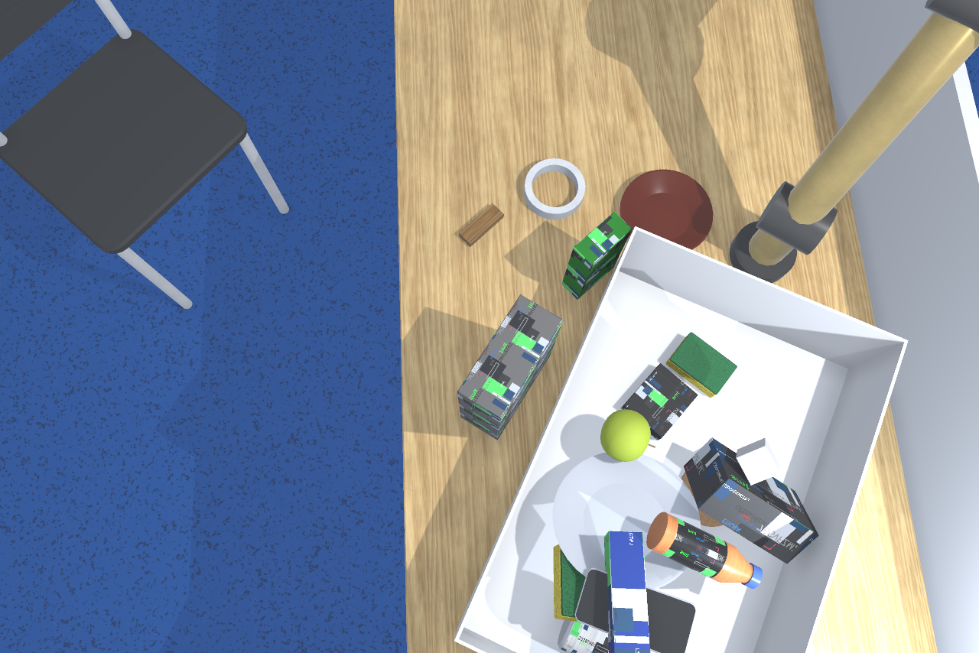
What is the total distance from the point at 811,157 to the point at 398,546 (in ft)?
4.400

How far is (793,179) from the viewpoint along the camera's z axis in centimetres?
131.8

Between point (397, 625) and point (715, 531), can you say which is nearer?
point (715, 531)

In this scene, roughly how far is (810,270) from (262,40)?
6.060 feet

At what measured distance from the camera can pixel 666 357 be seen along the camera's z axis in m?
1.228

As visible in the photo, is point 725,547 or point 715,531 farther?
point 715,531

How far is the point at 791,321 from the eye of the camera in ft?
3.808

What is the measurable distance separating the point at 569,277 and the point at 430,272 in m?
0.224

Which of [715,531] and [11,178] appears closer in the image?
[715,531]

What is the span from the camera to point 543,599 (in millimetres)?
1128

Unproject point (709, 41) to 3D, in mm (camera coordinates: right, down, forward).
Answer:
(389, -504, 1388)

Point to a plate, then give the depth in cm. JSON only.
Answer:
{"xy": [668, 207], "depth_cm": 129.6}

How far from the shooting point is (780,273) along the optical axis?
4.050 feet

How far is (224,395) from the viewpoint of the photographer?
83.21 inches

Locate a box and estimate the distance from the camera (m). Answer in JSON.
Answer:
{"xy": [508, 366], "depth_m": 1.011}

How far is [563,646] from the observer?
1058 millimetres

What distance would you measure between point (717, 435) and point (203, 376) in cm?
146.0

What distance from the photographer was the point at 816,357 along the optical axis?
1.231m

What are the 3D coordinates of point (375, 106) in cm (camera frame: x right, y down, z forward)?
(-34.1, -66.1, 235.7)
